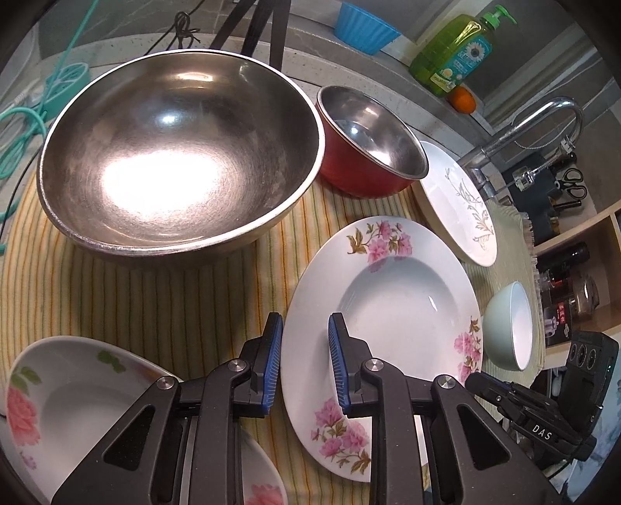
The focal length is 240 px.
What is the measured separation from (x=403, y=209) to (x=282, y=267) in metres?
0.132

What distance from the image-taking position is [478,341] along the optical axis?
151mm

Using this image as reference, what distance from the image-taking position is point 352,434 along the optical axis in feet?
0.334

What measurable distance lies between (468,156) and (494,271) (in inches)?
7.07

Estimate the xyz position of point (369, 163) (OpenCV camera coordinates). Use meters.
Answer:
(0.037, -0.056, 0.131)

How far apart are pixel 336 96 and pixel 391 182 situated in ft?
0.286

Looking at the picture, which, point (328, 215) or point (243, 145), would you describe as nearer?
point (243, 145)

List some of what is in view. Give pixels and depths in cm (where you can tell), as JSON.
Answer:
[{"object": "pink-flowered deep plate", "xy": [392, 306], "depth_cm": 15.5}, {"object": "yellow striped cloth", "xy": [128, 295], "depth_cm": 9.9}, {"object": "smaller red bowl", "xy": [369, 143], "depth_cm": 18.9}, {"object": "large steel bowl", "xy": [179, 155]}, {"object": "blue ribbed cup", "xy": [365, 27]}, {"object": "tap", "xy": [523, 128]}]

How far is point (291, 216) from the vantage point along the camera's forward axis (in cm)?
15.2

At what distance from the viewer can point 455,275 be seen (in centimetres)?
16.8

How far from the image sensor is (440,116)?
34.3 cm

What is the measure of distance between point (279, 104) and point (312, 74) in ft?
0.781

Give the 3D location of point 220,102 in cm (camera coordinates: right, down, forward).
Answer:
(-5.2, -9.4, 11.5)

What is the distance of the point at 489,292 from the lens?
242 millimetres

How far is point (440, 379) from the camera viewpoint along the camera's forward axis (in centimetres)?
6.6

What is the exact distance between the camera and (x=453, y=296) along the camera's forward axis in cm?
16.4

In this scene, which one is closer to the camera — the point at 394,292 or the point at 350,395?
the point at 350,395

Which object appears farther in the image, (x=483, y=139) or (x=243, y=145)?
(x=483, y=139)
